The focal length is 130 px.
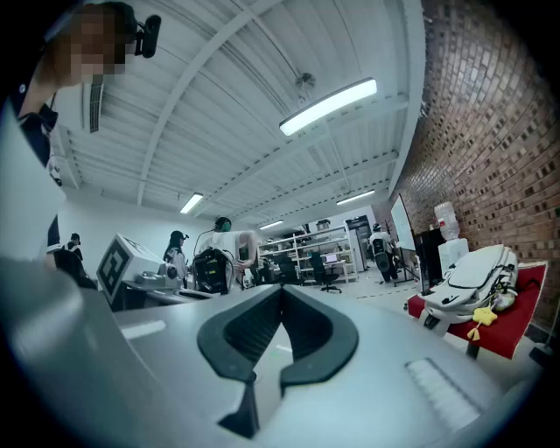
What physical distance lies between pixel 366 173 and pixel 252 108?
127.73 inches

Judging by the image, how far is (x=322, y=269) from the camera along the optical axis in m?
3.470

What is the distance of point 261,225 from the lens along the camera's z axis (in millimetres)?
5416

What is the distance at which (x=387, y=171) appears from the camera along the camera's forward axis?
3.070 metres

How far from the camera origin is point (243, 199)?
12.394 feet

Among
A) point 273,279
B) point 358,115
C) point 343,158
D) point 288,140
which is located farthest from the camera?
point 273,279

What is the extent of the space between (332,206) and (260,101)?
407.4 centimetres

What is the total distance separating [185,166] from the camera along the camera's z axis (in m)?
2.059

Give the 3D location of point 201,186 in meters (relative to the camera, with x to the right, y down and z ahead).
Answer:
(-1.945, -0.809, 2.795)

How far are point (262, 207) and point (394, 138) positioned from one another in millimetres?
3904

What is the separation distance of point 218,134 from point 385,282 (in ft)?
15.388

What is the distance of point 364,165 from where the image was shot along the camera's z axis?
8.843 feet

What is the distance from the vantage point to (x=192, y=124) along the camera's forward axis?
136.1 cm

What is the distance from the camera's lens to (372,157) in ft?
8.367

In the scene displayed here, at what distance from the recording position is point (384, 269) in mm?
2679

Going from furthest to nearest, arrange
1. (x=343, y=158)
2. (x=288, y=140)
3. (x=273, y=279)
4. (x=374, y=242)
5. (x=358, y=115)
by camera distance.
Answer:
(x=273, y=279) → (x=374, y=242) → (x=343, y=158) → (x=288, y=140) → (x=358, y=115)

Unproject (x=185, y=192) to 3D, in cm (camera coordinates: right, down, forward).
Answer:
(-244.1, -72.0, 282.6)

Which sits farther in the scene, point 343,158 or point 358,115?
point 343,158

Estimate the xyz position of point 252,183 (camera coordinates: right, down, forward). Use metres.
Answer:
(-0.743, -0.897, 3.041)

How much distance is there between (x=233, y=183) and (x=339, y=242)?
148.81 inches

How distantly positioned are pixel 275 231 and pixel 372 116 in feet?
15.535

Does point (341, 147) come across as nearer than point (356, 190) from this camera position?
Yes

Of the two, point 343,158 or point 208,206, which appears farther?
point 208,206
